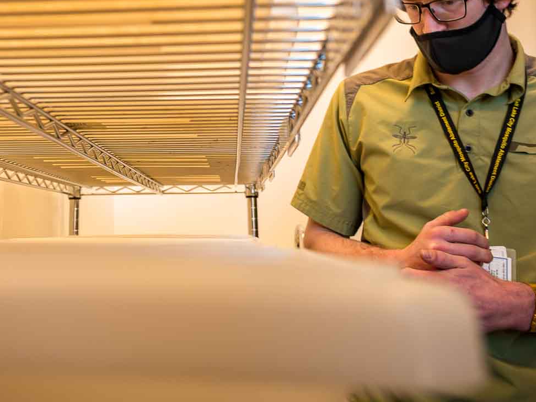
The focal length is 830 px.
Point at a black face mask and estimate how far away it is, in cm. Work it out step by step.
Position in the image: (462, 42)
Endpoints: (424, 58), (505, 21)
Size in pixels = sqrt((505 - 424)**2 + (58 - 21)**2) = 89 px
True size ~ 14.7 cm
Depth = focal length * true size / size in pixels = 830 * 14.7 / 89 = 137.1 cm
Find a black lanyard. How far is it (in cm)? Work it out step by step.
Position in the image: (461, 148)
Endpoints: (431, 84), (487, 237)
Size in pixels = sqrt((487 - 431)**2 + (237 - 84)**2) = 163 px
True size ~ 27.8 cm
Depth = focal length * true size / size in pixels = 830 * 27.8 / 163 = 141.6 cm
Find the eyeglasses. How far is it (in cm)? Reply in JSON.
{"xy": [435, 9], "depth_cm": 139.4}
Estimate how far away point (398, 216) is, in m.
1.463
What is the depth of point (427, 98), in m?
1.524
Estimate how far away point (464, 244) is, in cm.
122.4
